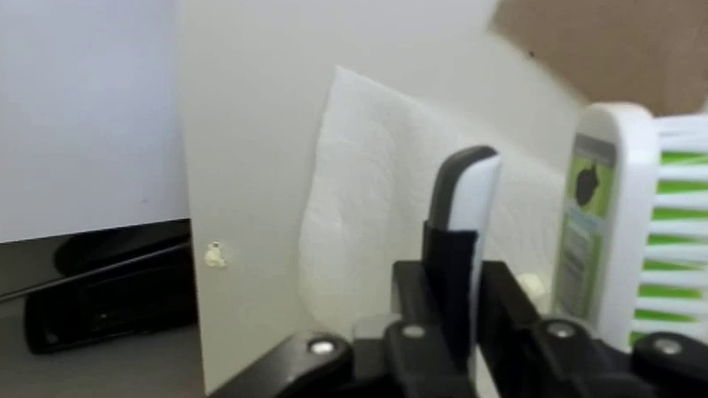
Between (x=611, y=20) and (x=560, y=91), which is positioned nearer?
(x=611, y=20)

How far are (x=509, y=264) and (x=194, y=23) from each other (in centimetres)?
44.8

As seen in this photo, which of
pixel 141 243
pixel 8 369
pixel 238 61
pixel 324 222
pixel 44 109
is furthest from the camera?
pixel 141 243

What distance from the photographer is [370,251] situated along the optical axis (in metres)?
0.414

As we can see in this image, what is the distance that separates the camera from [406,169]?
368 mm

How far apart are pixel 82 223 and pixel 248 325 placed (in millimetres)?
752

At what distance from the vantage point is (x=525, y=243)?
0.993ft

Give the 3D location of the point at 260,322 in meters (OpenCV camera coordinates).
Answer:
(-0.088, 0.116, 0.591)

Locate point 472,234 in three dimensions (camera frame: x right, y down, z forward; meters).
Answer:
(0.029, 0.009, 0.159)

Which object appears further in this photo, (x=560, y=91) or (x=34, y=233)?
(x=34, y=233)

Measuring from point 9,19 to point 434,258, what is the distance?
1.182 meters

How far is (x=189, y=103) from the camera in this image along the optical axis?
26.79 inches

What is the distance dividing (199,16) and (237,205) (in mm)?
188

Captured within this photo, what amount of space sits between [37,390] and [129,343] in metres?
0.273

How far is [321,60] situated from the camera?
17.44 inches

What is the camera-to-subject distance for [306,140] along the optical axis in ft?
1.553

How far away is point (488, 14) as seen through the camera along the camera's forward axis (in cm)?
31.1

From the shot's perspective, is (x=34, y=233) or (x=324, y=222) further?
(x=34, y=233)

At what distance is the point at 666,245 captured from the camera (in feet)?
0.525

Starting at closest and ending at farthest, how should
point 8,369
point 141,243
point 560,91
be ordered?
1. point 560,91
2. point 8,369
3. point 141,243

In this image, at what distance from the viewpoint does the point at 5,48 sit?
111.5cm

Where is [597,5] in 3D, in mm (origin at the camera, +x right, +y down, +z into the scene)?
(97, -77, 263)

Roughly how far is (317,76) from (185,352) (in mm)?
1312
